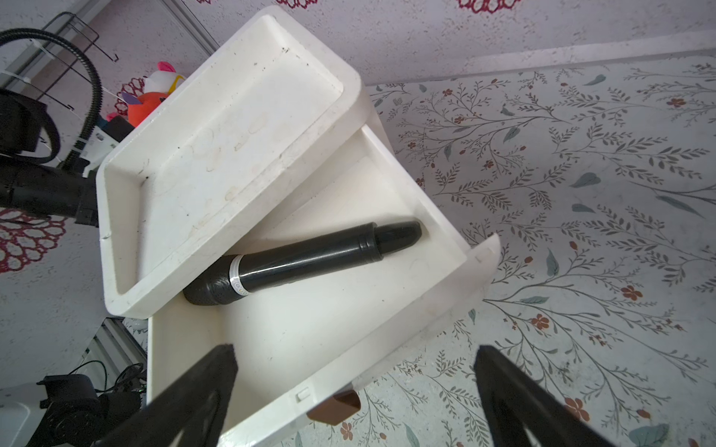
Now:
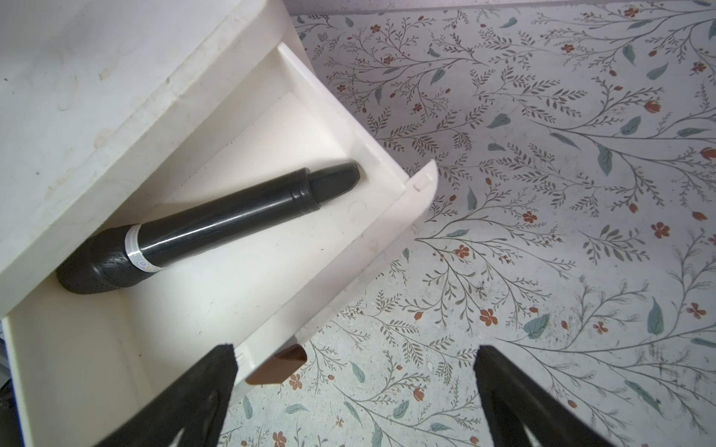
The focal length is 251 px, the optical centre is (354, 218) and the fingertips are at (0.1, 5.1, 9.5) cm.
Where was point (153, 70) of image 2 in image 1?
[270, 145]
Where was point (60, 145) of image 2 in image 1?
[203, 196]
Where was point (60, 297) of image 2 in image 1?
[182, 305]
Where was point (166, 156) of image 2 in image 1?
[270, 210]
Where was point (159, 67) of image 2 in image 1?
[274, 143]
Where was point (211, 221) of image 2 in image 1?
[292, 260]
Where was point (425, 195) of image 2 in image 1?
[487, 267]
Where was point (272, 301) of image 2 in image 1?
[334, 342]
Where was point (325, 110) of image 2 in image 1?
[395, 175]
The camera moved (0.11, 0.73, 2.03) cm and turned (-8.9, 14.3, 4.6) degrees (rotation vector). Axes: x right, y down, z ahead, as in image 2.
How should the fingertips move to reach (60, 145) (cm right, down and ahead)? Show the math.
Match in image 1: (203, 196)
Lens distortion: small
Without the rotation = (203, 196) rotated by (8.9, -14.3, -4.6) degrees = (91, 165)
Shift in x = 91 - 60 = 31 px
Pixels from centre = 91 - 354 = -263 px
Depth = (focal length · move right - pixels from centre · move ahead) / shift = (251 · 0.11 - (-263) · 2.03) / 31 = (27.61 - (-533.89)) / 31 = 561.5 / 31 = 18.1 cm
Right of the camera ≈ -21.4 cm
Down from the camera ≈ -4.9 cm
Offset = (right, down, depth) - fingertips = (-21.4, -4.9, 18.1) - (0.1, 5.1, 9.5) = (-21.5, -10.0, 8.6) cm
If I closed now, would that point be between the fingertips? no
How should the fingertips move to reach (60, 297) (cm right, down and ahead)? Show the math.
Match in image 1: (182, 305)
Lens distortion: small
Without the rotation = (182, 305) rotated by (8.9, -14.3, -4.6) degrees = (90, 297)
Shift in x = 90 - 60 = 30 px
Pixels from centre = 90 - 354 = -264 px
Depth = (focal length · move right - pixels from centre · move ahead) / shift = (251 · 0.11 - (-264) · 2.03) / 30 = (27.61 - (-535.92)) / 30 = 563.53 / 30 = 18.8 cm
Right of the camera ≈ -22.2 cm
Down from the camera ≈ 5.6 cm
Offset = (right, down, depth) - fingertips = (-22.2, 5.6, 18.8) - (0.1, 5.1, 9.5) = (-22.3, 0.5, 9.3) cm
If I closed now, would that point be between the fingertips? no
